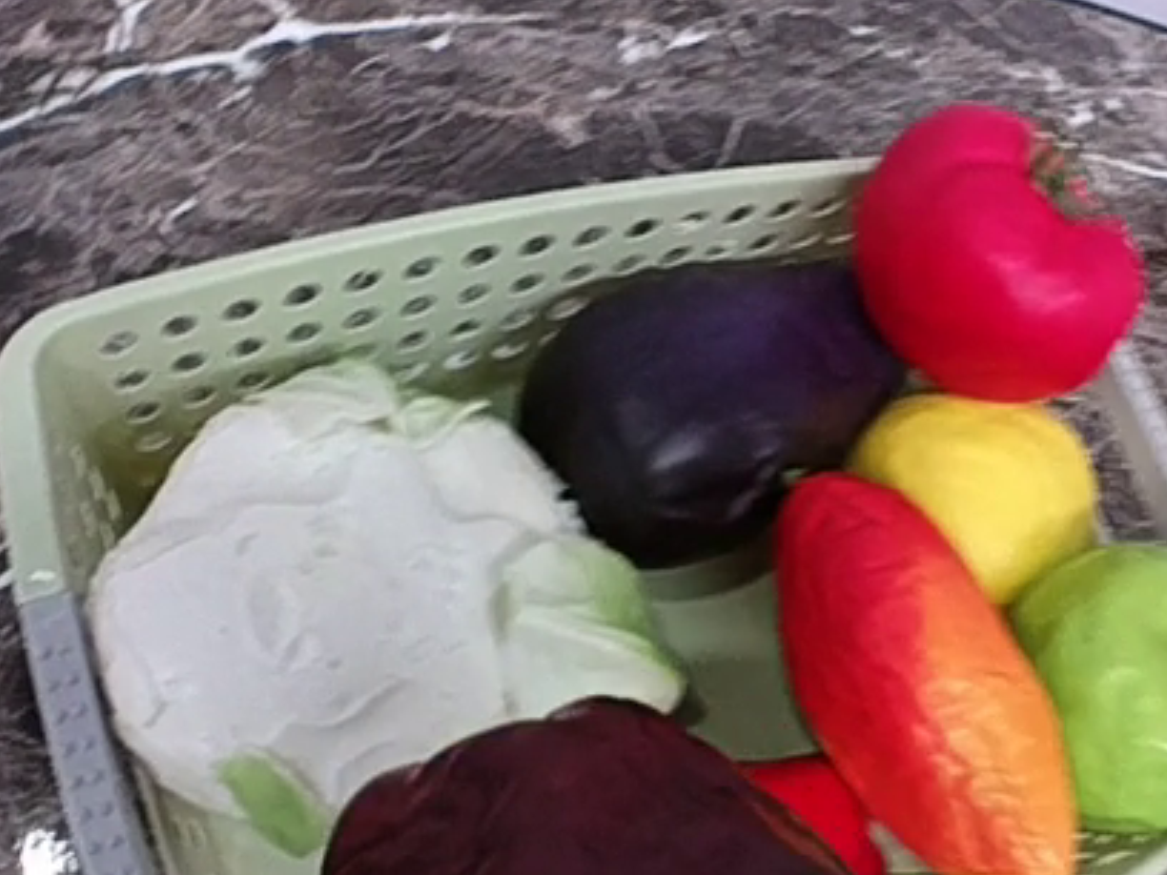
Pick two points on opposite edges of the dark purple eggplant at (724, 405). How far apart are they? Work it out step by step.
Actual size ≈ 6.5 cm
Edge pixels: (635, 279), (782, 487)
Size in the image = √((782 − 635)² + (487 − 279)²) = 255 px
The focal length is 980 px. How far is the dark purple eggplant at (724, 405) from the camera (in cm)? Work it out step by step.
Distance from the camera = focal length × actual size ÷ size in the image = 980 × 6.5 ÷ 255 = 25.0 cm
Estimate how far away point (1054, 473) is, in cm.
25.0
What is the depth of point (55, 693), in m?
0.164
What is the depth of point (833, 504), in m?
0.222
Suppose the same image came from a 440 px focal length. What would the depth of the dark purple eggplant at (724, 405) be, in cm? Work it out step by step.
Distance from the camera = focal length × actual size ÷ size in the image = 440 × 6.5 ÷ 255 = 11.2 cm
